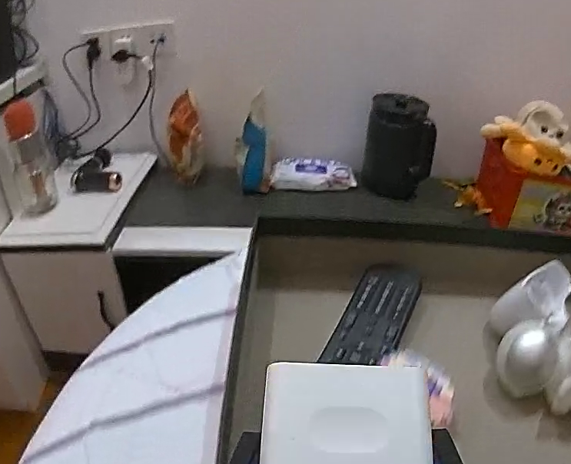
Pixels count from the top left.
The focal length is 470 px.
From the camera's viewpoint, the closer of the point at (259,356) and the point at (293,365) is the point at (293,365).
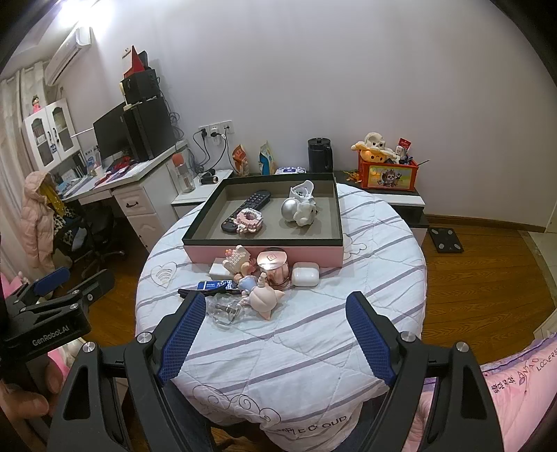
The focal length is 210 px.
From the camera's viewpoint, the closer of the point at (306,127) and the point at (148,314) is the point at (148,314).
